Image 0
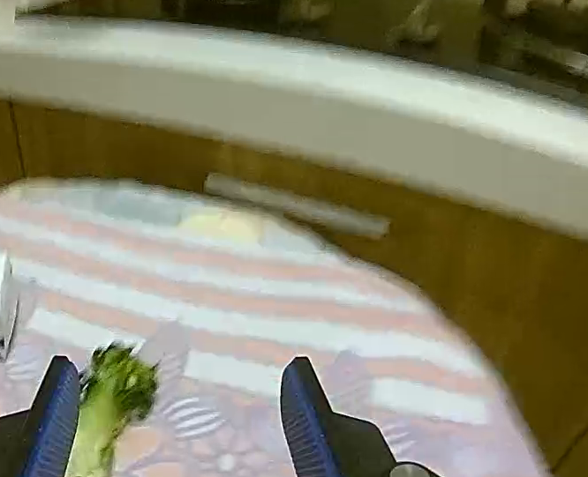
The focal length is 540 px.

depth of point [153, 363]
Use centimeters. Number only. 28.2
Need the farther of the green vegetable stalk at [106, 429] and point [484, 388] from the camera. point [484, 388]
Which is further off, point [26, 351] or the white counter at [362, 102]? white counter at [362, 102]
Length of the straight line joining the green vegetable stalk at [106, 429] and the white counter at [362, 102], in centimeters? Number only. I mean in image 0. 24.3
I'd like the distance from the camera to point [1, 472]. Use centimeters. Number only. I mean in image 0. 6.9
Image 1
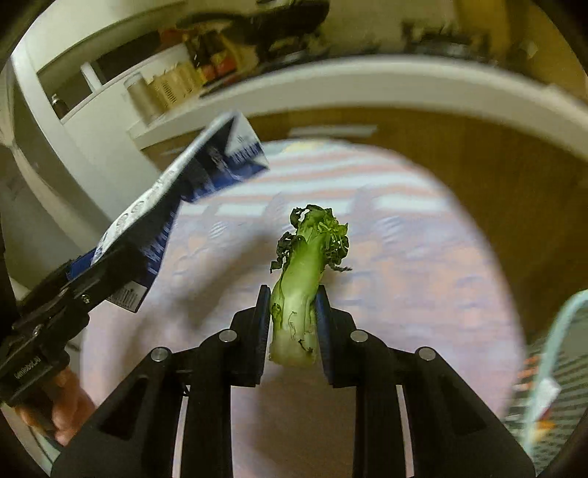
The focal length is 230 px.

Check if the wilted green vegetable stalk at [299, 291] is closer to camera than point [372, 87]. yes
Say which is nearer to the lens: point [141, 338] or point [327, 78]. point [141, 338]
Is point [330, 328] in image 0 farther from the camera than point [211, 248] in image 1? yes
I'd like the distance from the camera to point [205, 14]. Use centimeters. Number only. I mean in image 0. 48.2
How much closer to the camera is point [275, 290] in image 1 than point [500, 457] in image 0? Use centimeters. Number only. 14.3
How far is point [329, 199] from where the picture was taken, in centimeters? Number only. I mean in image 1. 24.1
